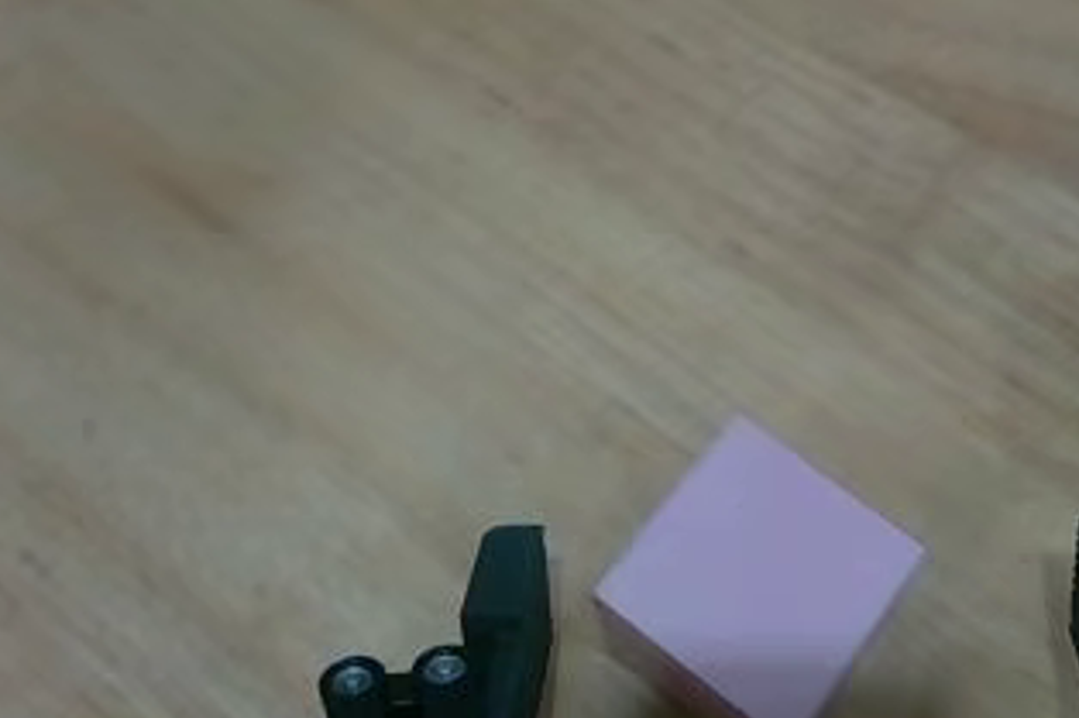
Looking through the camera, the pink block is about 16.6 cm away.
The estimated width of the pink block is 3.0 cm.
